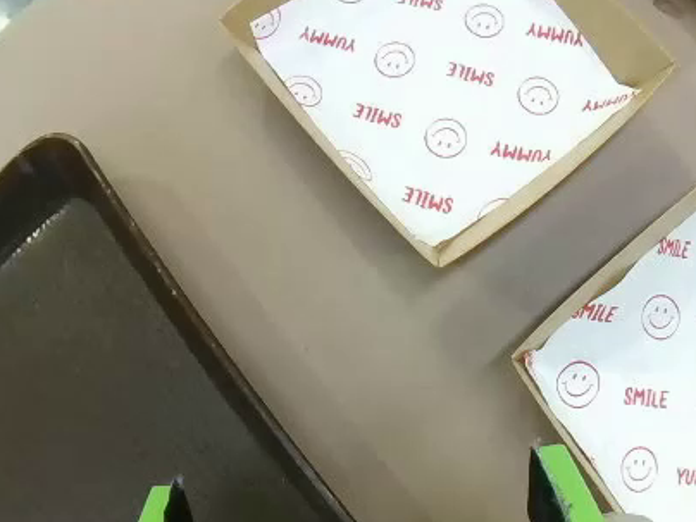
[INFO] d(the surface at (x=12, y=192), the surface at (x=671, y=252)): 296 mm
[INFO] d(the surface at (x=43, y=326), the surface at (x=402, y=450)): 170 mm
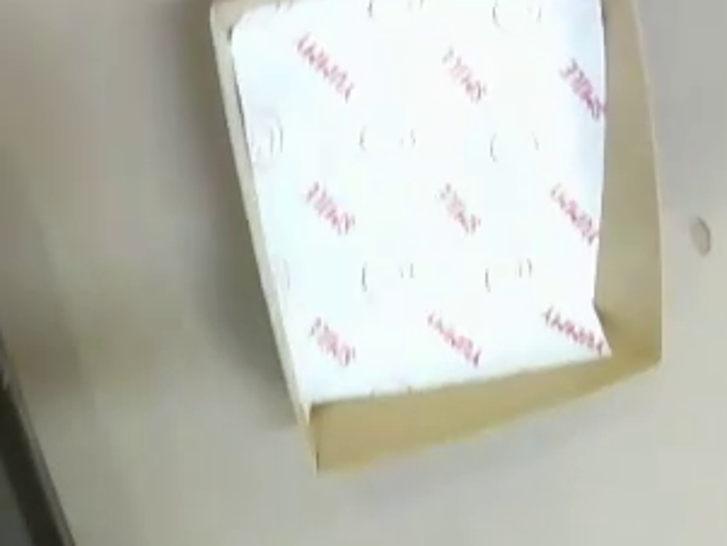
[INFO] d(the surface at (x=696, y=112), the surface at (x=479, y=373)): 128 mm
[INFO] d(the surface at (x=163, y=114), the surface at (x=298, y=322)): 79 mm
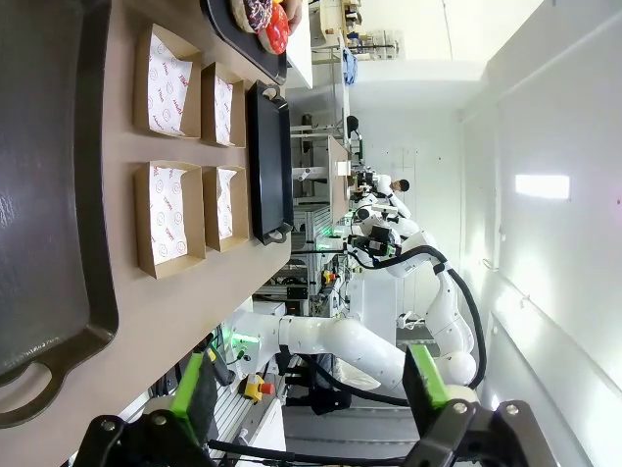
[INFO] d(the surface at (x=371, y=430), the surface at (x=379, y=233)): 3320 mm
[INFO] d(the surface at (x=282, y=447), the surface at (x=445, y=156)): 4308 mm
